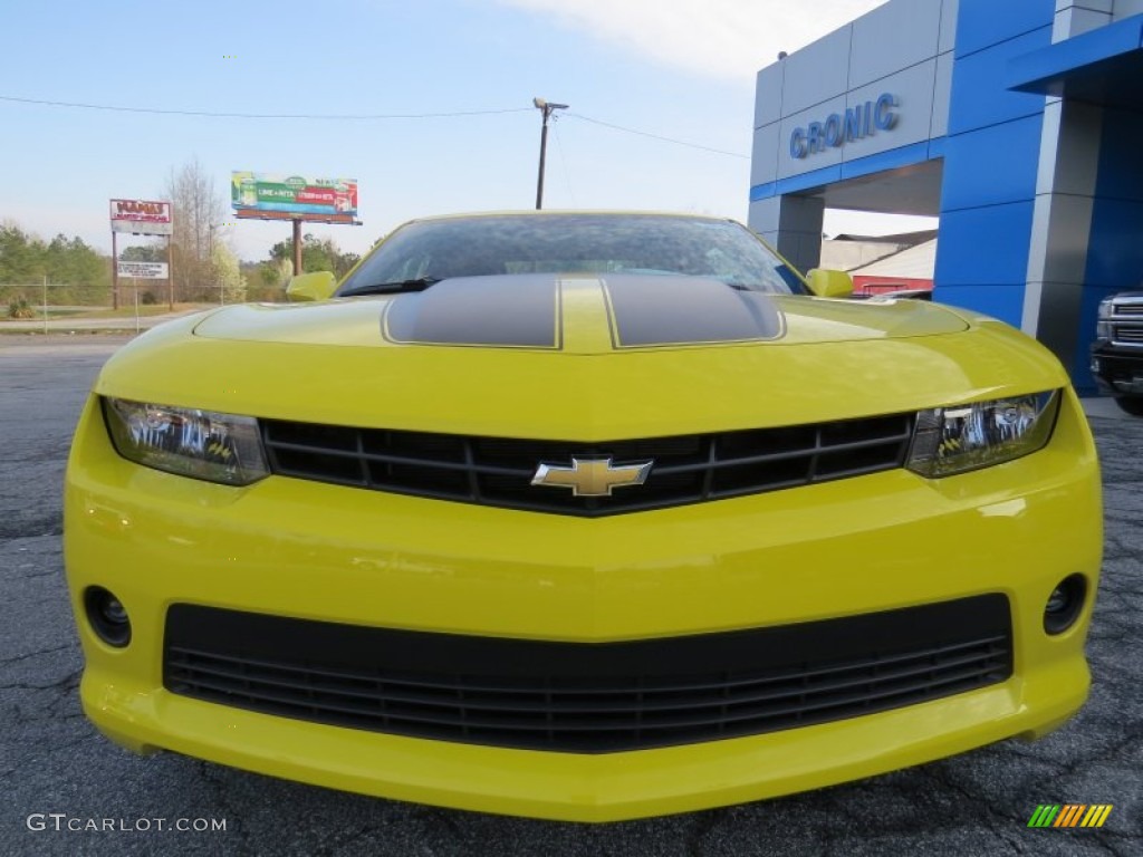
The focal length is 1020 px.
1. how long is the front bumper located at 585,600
It's 1.72 m long.
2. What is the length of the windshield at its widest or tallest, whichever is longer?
Roughly 1.29 m.
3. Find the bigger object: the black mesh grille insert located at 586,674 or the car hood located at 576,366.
The car hood comes out bigger.
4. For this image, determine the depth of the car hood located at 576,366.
Approximately 1.83 m.
